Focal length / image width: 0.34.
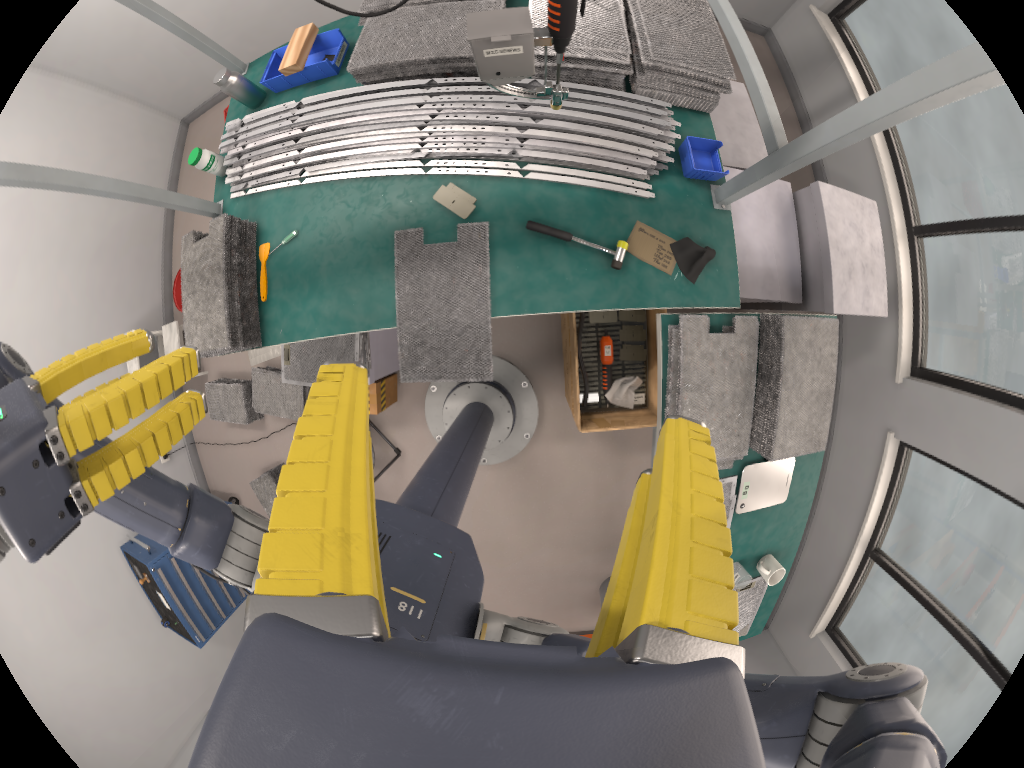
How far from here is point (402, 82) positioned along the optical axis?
584 mm

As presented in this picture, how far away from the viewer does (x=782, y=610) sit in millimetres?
1695

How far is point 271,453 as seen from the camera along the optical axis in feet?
5.891

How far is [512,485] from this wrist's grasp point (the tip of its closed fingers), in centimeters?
165.8

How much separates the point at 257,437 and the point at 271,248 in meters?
1.535

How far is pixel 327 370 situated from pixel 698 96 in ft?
3.395

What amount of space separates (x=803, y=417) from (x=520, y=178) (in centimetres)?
95.3

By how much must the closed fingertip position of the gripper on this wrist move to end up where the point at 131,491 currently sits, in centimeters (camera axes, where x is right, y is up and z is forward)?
(-46.0, -10.9, 7.8)

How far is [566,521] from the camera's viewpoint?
1.754 m

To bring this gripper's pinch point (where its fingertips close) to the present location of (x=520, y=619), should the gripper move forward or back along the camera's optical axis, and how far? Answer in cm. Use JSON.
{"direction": "forward", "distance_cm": 28.0}

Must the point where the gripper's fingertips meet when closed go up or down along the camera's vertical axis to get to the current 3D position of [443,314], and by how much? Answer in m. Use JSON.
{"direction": "up", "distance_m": 0.184}

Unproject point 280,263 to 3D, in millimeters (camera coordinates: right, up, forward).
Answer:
(-657, 342, 797)

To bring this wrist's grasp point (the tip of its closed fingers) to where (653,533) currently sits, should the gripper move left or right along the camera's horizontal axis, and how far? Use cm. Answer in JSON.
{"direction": "right", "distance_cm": 3.6}

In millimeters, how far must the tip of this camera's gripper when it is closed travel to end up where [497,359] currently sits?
1422

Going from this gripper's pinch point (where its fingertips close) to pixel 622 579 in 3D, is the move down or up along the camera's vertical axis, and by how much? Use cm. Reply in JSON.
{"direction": "down", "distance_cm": 4.1}

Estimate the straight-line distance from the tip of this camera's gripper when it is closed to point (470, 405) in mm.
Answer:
1318

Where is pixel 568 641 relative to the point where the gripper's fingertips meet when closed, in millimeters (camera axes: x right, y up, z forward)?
(71, -303, 206)

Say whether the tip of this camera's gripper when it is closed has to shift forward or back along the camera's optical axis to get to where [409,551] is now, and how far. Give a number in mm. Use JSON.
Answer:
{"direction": "forward", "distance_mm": 334}

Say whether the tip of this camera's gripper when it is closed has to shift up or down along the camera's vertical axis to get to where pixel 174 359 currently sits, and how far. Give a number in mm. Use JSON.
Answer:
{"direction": "up", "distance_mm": 34}

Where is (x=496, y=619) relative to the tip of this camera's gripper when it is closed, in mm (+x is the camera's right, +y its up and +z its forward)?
(-22, -306, 262)
